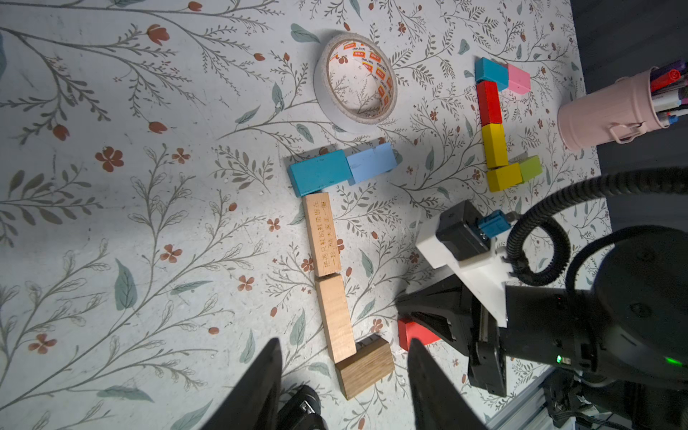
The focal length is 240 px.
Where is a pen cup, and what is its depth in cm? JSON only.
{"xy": [602, 112], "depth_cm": 40.4}
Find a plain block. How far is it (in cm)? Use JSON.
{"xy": [334, 319], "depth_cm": 23.2}
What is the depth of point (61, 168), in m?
0.167
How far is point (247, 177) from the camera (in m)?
0.219
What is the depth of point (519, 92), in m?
0.407
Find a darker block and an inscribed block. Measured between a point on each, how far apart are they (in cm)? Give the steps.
Darker block: pixel (366, 366), depth ≈ 24.0 cm
Inscribed block: pixel (322, 234), depth ≈ 23.3 cm
Gap in the image plane ≈ 13.1 cm
Depth gap = 24.0 − 23.3 = 0.7 cm
Total distance = √(gap in the image plane² + depth gap²) = √(13.1² + 0.7²) = 13.1 cm
